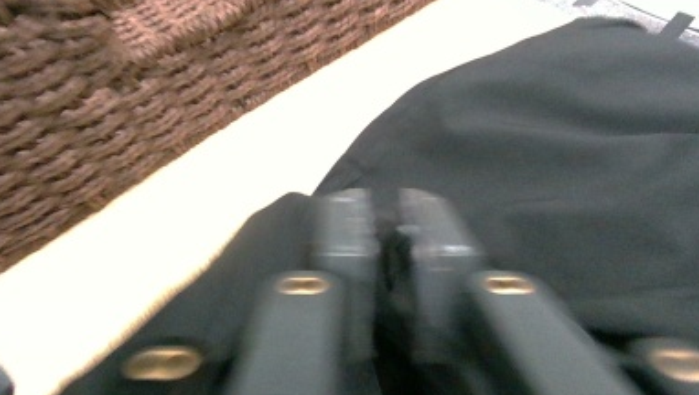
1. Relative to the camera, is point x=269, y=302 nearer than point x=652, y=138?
yes
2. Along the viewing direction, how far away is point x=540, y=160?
roughly 7.6 inches
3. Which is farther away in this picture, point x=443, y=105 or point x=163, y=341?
point x=443, y=105
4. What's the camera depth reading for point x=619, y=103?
roughly 8.2 inches
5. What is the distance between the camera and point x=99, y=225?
roughly 9.0 inches
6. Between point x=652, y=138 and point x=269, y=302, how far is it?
roughly 8.3 inches
